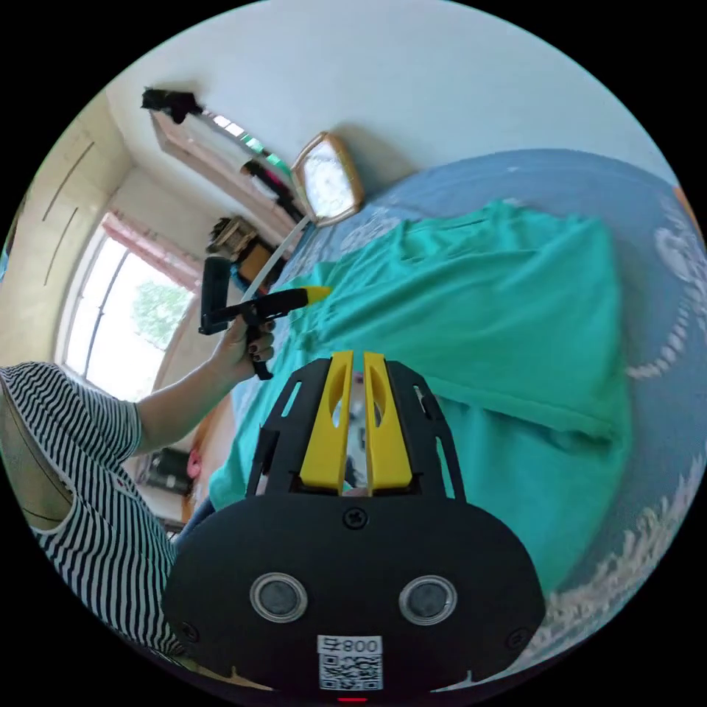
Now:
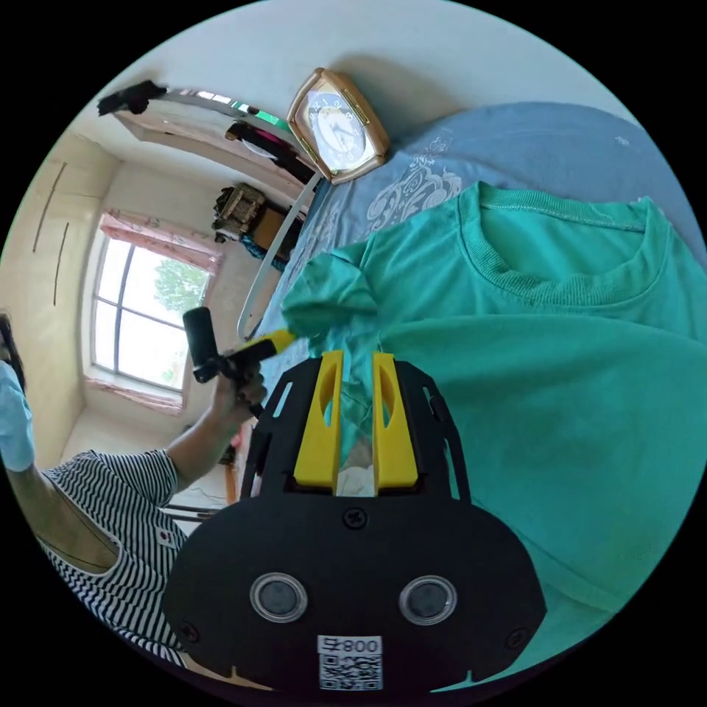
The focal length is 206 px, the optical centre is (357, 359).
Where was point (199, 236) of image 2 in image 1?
[190, 258]
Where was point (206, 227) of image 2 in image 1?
[199, 251]
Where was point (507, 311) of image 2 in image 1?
[406, 273]
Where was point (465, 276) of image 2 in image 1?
[389, 266]
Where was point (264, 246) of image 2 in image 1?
[248, 278]
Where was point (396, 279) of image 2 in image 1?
[353, 276]
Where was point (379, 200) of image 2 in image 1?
[349, 237]
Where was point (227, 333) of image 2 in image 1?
[200, 358]
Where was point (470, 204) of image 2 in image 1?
[398, 232]
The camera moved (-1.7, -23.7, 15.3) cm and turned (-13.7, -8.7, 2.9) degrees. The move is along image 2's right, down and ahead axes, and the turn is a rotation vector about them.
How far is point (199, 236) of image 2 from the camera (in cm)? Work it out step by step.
In image 1: (190, 258)
Lens distortion: too large to triangulate
Depth by eye ≈ 252.5 cm
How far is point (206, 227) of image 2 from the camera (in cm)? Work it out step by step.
In image 1: (199, 251)
Lens distortion: too large to triangulate
Depth by eye ≈ 250.9 cm
